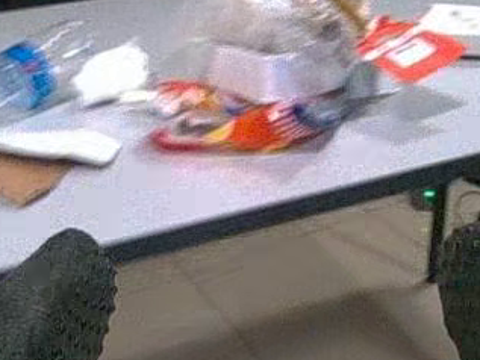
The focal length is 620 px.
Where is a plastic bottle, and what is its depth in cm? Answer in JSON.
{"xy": [26, 77], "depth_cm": 49.3}
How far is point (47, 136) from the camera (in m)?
0.43
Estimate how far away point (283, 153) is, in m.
0.42
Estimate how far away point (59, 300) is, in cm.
7.8
